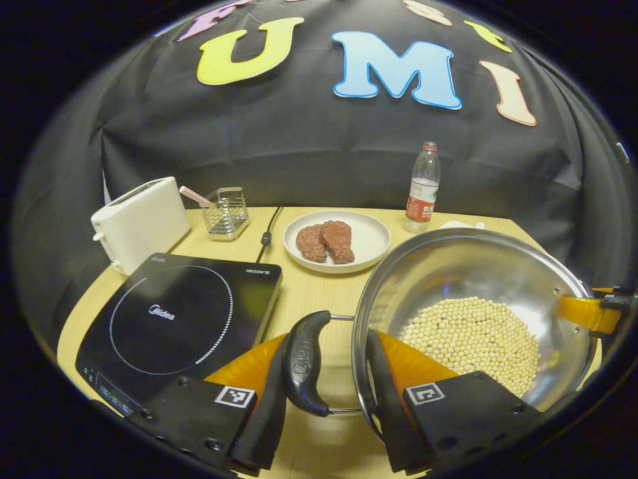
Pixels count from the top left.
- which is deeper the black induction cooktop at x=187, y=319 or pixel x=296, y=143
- Pixel x=296, y=143
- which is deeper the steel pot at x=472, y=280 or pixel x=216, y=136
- Pixel x=216, y=136
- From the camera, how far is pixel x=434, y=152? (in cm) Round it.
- 37cm
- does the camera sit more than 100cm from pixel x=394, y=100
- No
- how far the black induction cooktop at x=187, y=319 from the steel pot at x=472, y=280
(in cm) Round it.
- 36cm
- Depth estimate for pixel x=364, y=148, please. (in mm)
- 514mm
